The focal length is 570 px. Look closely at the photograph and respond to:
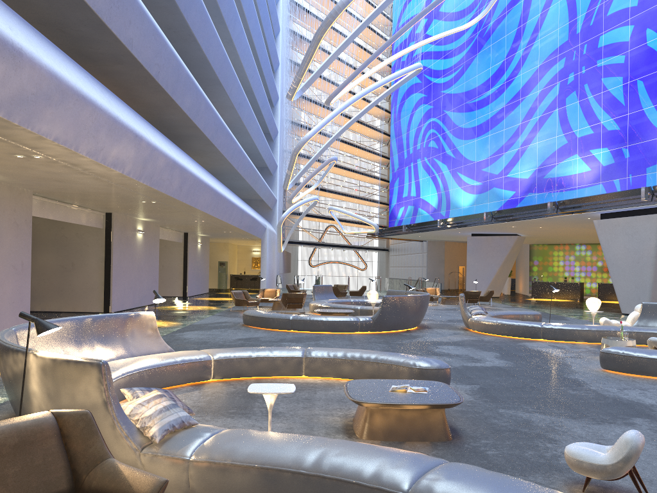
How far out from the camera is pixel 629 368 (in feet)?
30.3

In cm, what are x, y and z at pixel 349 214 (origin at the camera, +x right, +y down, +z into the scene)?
(161, -388, 4257)

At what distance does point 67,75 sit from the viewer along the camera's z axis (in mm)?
8186

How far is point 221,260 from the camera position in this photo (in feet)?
140

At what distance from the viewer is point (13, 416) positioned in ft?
20.1

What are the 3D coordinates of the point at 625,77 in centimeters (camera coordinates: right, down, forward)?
(1200, -760, 2294)

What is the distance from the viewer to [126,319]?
25.9ft

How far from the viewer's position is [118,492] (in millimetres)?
3172

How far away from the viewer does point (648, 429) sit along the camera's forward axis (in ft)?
19.9

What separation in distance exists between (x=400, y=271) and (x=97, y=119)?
50.8m

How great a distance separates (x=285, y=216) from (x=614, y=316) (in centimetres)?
2054

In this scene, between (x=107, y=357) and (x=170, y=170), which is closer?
(x=107, y=357)

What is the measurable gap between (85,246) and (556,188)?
20.6 meters

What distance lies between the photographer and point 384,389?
5995 millimetres

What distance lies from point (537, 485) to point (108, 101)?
30.6ft

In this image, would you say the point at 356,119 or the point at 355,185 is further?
the point at 355,185

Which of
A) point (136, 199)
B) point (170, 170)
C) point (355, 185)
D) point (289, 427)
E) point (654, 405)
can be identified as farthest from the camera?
point (355, 185)

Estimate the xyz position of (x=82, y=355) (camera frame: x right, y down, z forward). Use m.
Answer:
(-3.05, 1.12, 7.06)

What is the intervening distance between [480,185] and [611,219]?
10289 millimetres

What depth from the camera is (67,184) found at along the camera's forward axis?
42.2ft

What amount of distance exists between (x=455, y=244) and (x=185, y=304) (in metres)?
32.2

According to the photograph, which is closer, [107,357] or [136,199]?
[107,357]

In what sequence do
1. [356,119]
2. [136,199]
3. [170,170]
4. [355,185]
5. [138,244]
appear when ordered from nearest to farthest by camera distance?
[170,170] → [136,199] → [138,244] → [356,119] → [355,185]
